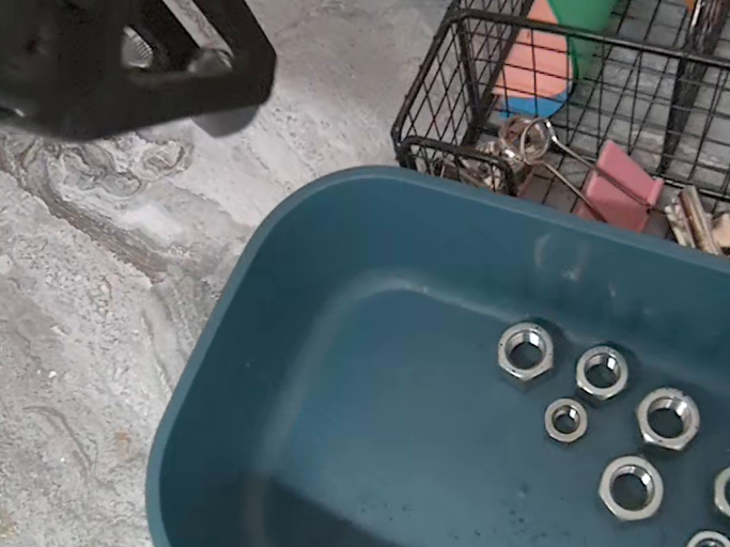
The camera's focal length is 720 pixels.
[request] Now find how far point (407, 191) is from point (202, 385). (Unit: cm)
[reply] I'd say 10.4 cm.
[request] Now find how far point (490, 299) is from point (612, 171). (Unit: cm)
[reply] I'd say 7.5 cm.
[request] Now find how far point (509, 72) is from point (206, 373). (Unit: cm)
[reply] I'd say 18.3 cm.
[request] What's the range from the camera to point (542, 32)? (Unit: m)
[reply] Estimated at 0.288 m.
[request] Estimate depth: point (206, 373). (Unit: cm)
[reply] It's 27.2 cm away.
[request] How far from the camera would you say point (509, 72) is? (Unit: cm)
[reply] Approximately 33.5 cm.
